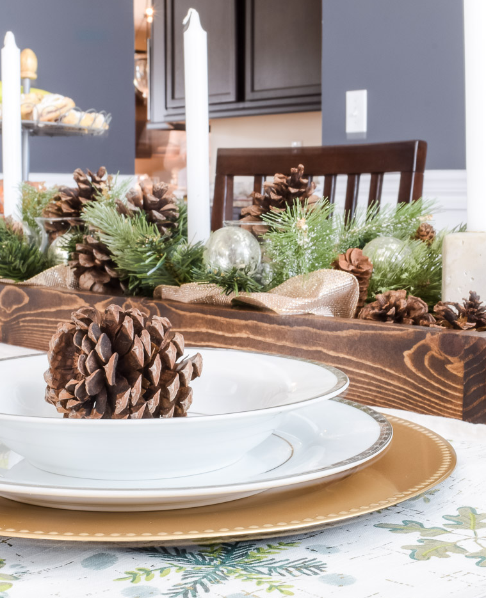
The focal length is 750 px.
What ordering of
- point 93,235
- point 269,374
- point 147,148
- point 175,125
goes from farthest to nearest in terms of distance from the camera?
point 147,148, point 175,125, point 93,235, point 269,374

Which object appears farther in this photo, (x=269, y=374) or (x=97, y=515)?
(x=269, y=374)

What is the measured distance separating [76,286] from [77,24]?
3057mm

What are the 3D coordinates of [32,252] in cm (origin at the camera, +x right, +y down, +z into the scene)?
(-26, -6, 91)

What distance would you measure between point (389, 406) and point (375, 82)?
216 cm

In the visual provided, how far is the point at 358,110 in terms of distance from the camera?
2.60 m

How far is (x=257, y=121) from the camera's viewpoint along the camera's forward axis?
4.59m

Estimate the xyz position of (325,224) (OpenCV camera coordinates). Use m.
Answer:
(0.08, -0.07, 0.73)

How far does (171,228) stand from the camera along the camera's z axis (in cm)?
81

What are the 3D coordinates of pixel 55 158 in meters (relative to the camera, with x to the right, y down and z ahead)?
(-0.88, -0.66, 3.54)

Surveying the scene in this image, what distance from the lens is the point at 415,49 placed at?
242cm

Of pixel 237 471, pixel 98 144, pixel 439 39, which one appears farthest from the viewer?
pixel 98 144

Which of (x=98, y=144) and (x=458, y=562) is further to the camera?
(x=98, y=144)

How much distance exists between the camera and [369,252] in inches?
29.5

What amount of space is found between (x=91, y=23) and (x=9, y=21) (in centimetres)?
44

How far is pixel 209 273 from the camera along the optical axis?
2.33 ft

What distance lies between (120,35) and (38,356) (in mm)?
3587

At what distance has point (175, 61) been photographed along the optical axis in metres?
4.31

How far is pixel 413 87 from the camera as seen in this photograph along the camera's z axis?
2436 mm

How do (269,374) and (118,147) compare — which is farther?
(118,147)

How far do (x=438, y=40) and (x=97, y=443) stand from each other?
2.31 meters

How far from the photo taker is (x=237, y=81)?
4047 millimetres

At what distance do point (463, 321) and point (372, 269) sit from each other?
0.18 metres
